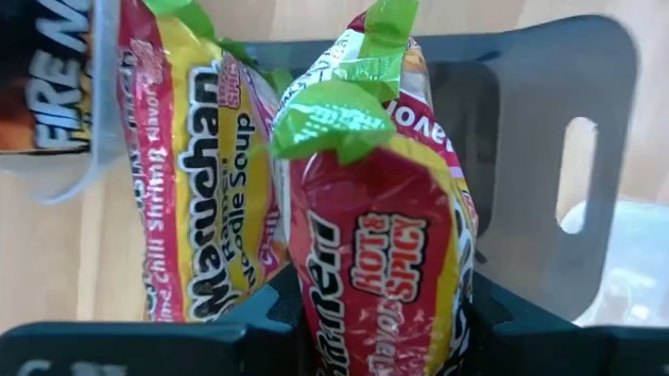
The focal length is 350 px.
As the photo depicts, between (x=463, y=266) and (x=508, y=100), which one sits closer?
(x=463, y=266)

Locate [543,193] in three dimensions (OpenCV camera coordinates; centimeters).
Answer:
(14.5, 0.4, 23.6)

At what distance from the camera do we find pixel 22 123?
108 millimetres

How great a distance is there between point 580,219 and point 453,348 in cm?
23.5

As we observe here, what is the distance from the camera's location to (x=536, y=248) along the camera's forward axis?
246mm

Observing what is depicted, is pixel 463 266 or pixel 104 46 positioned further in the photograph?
pixel 104 46

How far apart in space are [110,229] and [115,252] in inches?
0.60

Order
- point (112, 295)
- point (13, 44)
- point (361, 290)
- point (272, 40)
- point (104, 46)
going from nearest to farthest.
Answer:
point (361, 290)
point (13, 44)
point (104, 46)
point (272, 40)
point (112, 295)

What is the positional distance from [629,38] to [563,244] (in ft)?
0.460

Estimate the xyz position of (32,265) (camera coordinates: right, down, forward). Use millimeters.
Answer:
(-192, 49, 216)

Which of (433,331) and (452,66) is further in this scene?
(452,66)

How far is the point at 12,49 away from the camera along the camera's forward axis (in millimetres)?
100

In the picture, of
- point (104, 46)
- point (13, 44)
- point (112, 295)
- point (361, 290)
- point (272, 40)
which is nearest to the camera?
point (361, 290)

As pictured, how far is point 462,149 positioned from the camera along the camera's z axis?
0.732 feet

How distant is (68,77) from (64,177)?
117 millimetres

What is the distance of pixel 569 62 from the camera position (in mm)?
215

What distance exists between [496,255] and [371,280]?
21.8cm

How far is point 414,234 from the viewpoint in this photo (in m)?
0.058

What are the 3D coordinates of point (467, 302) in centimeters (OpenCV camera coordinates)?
(2.6, 2.2, 6.6)

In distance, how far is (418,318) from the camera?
0.061 m

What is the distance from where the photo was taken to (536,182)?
234 mm

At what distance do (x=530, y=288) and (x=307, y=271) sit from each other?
0.826 ft

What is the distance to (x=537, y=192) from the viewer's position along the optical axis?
9.28 inches
